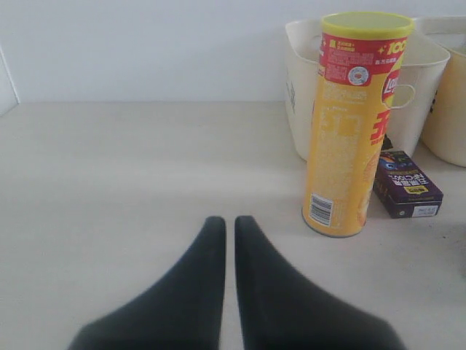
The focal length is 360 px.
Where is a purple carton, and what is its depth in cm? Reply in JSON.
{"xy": [408, 195], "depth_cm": 36.9}
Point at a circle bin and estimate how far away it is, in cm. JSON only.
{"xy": [444, 131], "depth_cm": 46.2}
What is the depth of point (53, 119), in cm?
63.0
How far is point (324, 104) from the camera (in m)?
0.310
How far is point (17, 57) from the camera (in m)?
0.650
